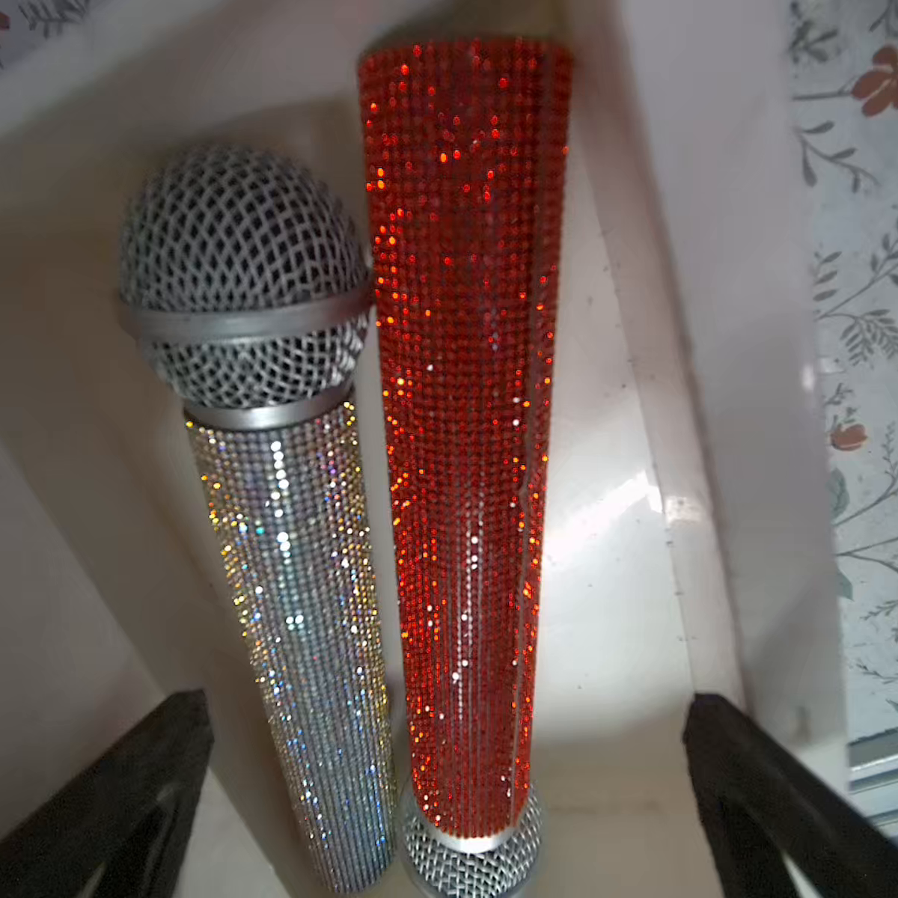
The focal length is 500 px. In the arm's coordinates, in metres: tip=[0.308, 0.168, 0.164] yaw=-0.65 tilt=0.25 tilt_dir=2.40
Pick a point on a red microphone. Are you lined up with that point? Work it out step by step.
Red microphone: at (465, 427)
Spot straight below the gripper: (478, 621)
Offset right in the image ≈ -0.004 m
Offset up in the image ≈ 0.046 m
Image right, in the arm's axes = (cos(yaw), sin(yaw)) = (cos(-0.65), sin(-0.65)) = (0.796, -0.605)
Image up, in the arm's axes = (-sin(yaw), cos(yaw)) = (0.605, 0.796)
Move = offset right * image right + offset up * image up = -0.004 * (0.796, -0.605) + 0.046 * (0.605, 0.796) = (0.025, 0.039) m
Goal = tip + move = (0.308, 0.168) + (0.025, 0.039) = (0.333, 0.207) m
Length of the move = sqrt(0.025^2 + 0.039^2) = 0.046 m
Lined up (within 0.02 m)? 0.046 >= 0.02, so no
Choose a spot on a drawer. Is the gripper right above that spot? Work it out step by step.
Drawer: at (613, 506)
Spot straight below the gripper: (478, 621)
Offset right in the image ≈ 0.032 m
Offset up in the image ≈ 0.003 m
Image right, in the arm's axes = (cos(yaw), sin(yaw)) = (cos(-0.65), sin(-0.65)) = (0.796, -0.605)
Image up, in the arm's axes = (-sin(yaw), cos(yaw)) = (0.605, 0.796)
Move = offset right * image right + offset up * image up = 0.032 * (0.796, -0.605) + 0.003 * (0.605, 0.796) = (0.027, -0.017) m
Goal = tip + move = (0.308, 0.168) + (0.027, -0.017) = (0.335, 0.151) m
Length of the move = sqrt(0.027^2 + (-0.017)^2) = 0.032 m
Lined up (within 0.02 m)? 0.032 >= 0.02, so no
